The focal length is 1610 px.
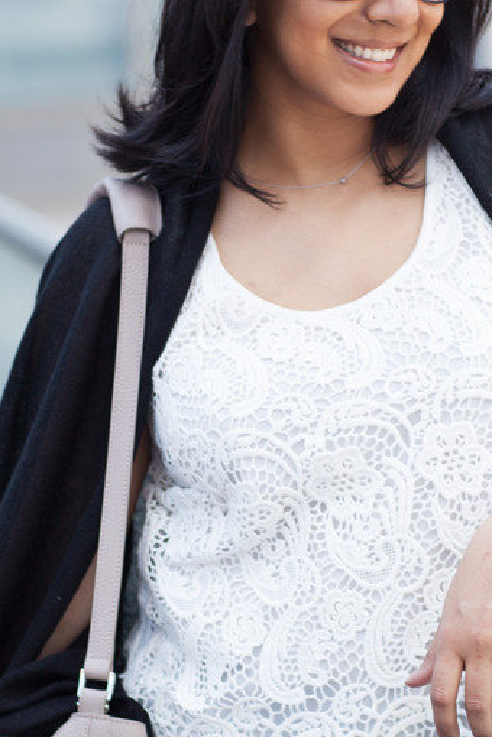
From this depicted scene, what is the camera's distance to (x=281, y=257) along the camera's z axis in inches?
63.6

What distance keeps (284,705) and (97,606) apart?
0.72ft

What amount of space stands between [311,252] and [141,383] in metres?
0.21

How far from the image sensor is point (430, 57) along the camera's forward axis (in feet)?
5.59

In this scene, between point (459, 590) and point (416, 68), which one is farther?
point (416, 68)

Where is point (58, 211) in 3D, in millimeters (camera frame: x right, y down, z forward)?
(-2348, -1968, 20330)

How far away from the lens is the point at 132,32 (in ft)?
8.23

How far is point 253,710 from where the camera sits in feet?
4.97

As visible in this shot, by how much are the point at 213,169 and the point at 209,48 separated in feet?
0.43

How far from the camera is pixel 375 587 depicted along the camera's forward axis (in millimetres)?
1483

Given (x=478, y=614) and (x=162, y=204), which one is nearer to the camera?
(x=478, y=614)

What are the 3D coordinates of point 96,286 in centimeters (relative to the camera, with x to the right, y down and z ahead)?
(-15, -8, 163)

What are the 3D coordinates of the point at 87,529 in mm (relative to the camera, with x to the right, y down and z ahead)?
(-159, 162, 1619)

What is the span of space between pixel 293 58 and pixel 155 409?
0.38 m

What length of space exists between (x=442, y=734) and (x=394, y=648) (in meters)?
0.12

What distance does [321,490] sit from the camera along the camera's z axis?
1498 millimetres

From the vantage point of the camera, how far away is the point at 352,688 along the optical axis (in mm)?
1492

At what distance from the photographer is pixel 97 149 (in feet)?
5.96

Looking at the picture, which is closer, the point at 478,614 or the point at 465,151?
the point at 478,614

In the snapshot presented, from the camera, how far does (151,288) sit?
5.37 feet

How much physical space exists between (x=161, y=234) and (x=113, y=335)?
12 centimetres
